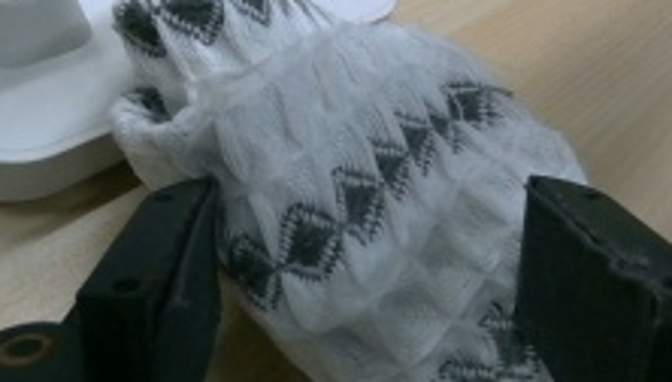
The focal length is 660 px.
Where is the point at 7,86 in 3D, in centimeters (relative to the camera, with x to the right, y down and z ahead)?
(-6.0, -1.9, 11.8)

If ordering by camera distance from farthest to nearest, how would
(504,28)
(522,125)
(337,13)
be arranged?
1. (504,28)
2. (337,13)
3. (522,125)

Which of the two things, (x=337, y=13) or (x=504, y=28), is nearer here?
(x=337, y=13)

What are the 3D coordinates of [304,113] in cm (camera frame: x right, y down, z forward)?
(-0.5, -1.1, 9.6)

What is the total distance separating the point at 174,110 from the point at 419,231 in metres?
0.05

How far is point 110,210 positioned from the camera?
0.13 metres

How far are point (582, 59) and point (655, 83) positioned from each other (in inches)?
1.13

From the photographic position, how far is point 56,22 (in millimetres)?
121

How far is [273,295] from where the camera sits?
0.320 feet

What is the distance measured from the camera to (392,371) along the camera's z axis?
0.366 ft

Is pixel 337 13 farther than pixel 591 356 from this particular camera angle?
Yes

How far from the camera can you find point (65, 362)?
2.52 inches

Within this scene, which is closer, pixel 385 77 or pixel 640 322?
pixel 640 322

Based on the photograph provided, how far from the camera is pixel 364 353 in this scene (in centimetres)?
11.2

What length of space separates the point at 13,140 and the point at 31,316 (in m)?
0.03

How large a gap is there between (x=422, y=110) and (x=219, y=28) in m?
0.04

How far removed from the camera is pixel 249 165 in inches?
3.65

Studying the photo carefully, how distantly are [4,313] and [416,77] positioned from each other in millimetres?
83

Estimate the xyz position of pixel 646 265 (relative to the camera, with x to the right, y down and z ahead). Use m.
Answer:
(0.034, 0.008, 0.072)

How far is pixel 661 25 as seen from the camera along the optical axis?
24.3cm

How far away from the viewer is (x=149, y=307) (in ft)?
0.22

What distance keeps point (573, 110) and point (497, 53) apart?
29mm

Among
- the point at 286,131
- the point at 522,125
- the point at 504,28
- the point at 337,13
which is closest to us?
the point at 286,131
